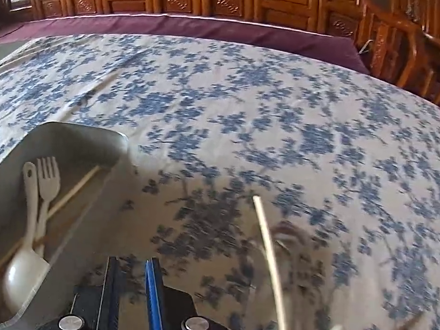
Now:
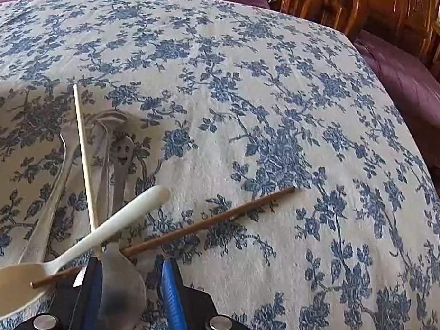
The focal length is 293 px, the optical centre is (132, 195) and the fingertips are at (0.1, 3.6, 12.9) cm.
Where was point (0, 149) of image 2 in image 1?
[169, 259]
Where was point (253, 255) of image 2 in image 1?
out of view
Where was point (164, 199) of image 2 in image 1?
out of view
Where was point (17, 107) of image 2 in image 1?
[177, 200]
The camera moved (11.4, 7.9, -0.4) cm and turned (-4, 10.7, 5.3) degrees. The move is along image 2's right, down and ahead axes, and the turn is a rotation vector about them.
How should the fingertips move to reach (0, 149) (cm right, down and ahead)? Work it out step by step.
Same point in image 1: (169, 259)
Lens distortion: too large to triangulate
Depth ~ 25.3 cm
Right of the camera ~ -12.4 cm
Down from the camera ~ -4.4 cm
Offset = (right, down, depth) - fingertips = (-12.4, -4.4, 25.3) - (0.1, 3.6, 12.9) = (-12.5, -8.0, 12.4) cm
Between the fingers? no
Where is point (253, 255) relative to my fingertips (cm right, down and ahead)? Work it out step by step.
Same point in image 1: out of view, so can't triangulate
Depth ~ 18.2 cm
Right of the camera ~ 8.2 cm
Down from the camera ~ 4.0 cm
Offset = (right, down, depth) - fingertips = (8.2, 4.0, 18.2) - (0.1, 3.6, 12.9) = (8.1, 0.4, 5.3) cm
Between the fingers? no
